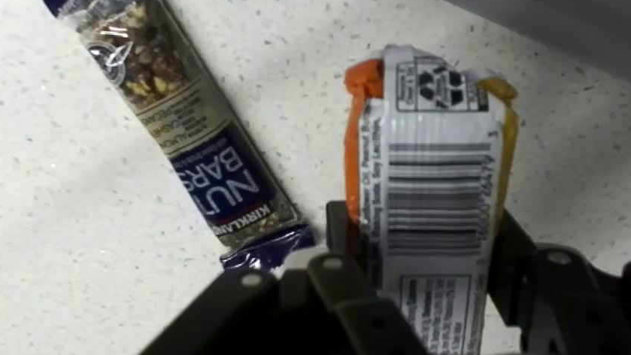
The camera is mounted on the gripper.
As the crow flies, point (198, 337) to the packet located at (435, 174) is 70 mm.
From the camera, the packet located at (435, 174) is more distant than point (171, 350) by 40 mm.
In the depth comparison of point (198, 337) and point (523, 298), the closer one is point (198, 337).
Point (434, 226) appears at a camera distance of 143 mm.
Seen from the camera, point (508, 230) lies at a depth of 148 mm.
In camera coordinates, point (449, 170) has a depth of 136 mm.
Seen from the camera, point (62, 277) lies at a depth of 292 mm.
